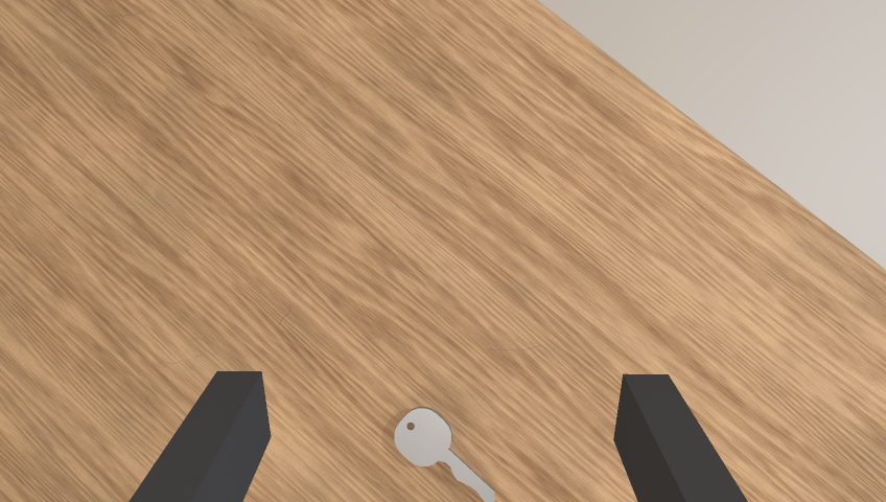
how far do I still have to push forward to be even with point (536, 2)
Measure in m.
~0.188 m
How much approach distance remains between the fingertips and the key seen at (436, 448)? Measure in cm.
~9.9 cm
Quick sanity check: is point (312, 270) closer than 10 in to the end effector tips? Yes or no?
yes
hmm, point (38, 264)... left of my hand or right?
left
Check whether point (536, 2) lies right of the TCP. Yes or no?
yes
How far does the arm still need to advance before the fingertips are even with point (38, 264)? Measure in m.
~0.158 m
